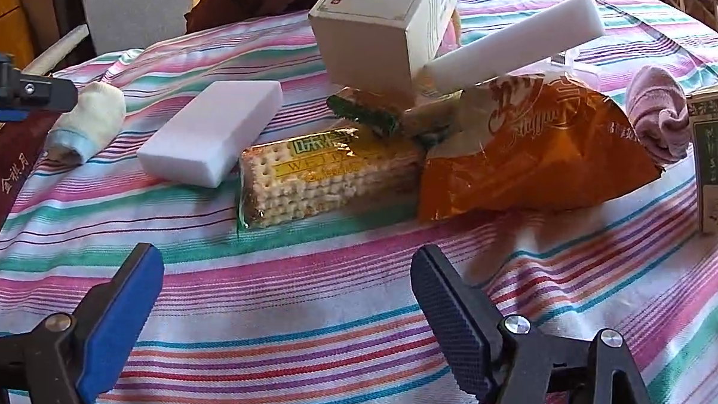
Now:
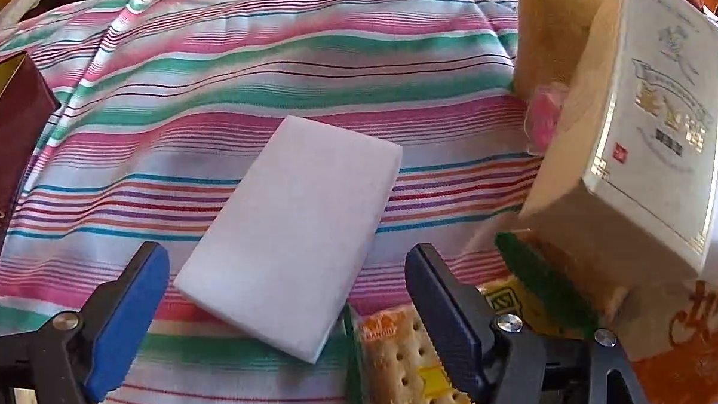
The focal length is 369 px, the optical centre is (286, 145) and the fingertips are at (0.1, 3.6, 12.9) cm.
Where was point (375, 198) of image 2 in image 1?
[259, 100]
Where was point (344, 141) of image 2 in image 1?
[245, 85]
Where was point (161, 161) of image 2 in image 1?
[139, 124]
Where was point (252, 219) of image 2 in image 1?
[184, 121]
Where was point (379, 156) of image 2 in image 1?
[264, 86]
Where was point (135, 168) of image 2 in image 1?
[122, 128]
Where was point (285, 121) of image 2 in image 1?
[212, 84]
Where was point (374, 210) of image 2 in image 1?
[257, 106]
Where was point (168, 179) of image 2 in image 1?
[142, 133]
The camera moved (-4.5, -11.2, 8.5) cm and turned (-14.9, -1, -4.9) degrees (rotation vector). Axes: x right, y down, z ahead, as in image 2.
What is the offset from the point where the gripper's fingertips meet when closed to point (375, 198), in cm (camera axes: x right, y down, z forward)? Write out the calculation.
In image 1: (259, 100)
Lens distortion: small
Without the rotation = (259, 100) rotated by (14.9, 1, 4.9) degrees = (272, -5)
Shift in y = -5 - 198 = -203 px
Pixels from centre = -5 - 145 = -150 px
Depth = (focal length * move down - pixels from centre * move ahead) / shift = (369 * (-11.2) - (-150) * 8.5) / (-203) = (-4132.8 - (-1275)) / (-203) = -2857.8 / (-203) = 14.1 cm
Right of the camera ~ 3.5 cm
Down from the camera ~ 2.1 cm
From the fingertips = (right, down, depth) - fingertips = (3.5, 2.1, 14.1) - (0.1, 3.6, 12.9) = (3.4, -1.5, 1.2) cm
Between the fingers? maybe
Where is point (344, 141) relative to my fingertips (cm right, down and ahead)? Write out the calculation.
In image 1: (245, 85)
Lens distortion: small
Without the rotation = (245, 85) rotated by (14.9, 1, 4.9) degrees = (258, -23)
Shift in y = -23 - 141 = -164 px
Pixels from centre = -23 - 145 = -168 px
Depth = (focal length * move down - pixels from centre * move ahead) / shift = (369 * (-11.2) - (-168) * 8.5) / (-164) = (-4132.8 - (-1428)) / (-164) = -2704.8 / (-164) = 16.5 cm
Right of the camera = (x - centre x) * depth / focal length = (344 - 286) * 16.5 / 369 = 2.6 cm
Down from the camera = (y - centre y) * depth / focal length = (141 - 145) * 16.5 / 369 = -0.2 cm
From the fingertips = (right, down, depth) - fingertips = (2.6, -0.2, 16.5) - (0.1, 3.6, 12.9) = (2.5, -3.8, 3.6) cm
Between the fingers? no
